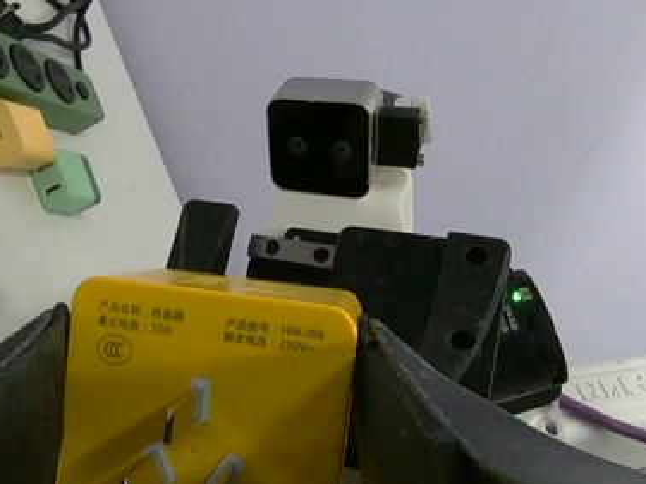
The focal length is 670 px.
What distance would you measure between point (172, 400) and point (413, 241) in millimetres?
136

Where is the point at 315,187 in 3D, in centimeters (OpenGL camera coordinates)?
(-0.4, 2.2, -27.7)

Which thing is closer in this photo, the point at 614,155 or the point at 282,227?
the point at 282,227

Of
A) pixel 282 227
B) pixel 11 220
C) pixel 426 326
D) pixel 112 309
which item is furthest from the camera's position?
pixel 11 220

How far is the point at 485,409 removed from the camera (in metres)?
0.097

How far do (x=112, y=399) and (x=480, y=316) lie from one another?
12.6 cm

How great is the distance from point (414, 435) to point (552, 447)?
19 mm

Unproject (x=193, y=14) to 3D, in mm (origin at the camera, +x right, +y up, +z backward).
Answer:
(-163, 285, -830)

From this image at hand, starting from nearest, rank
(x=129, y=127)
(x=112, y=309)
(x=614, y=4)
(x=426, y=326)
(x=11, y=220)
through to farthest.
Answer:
1. (x=112, y=309)
2. (x=426, y=326)
3. (x=11, y=220)
4. (x=129, y=127)
5. (x=614, y=4)

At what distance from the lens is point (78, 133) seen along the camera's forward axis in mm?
554

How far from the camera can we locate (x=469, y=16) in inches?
31.01

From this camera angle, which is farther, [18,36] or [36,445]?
[18,36]

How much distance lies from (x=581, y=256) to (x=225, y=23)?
497mm

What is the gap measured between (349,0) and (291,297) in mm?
731

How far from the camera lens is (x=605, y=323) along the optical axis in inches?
30.67

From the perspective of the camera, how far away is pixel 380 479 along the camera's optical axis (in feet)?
0.387

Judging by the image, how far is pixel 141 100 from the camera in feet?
2.757

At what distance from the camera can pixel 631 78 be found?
0.770 metres

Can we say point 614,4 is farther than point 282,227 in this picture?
Yes

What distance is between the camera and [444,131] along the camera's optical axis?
794mm

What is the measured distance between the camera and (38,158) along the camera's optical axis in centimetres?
43.3

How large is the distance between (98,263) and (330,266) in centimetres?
30.5

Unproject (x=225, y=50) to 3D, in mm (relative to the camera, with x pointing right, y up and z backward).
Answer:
(-121, 236, -825)
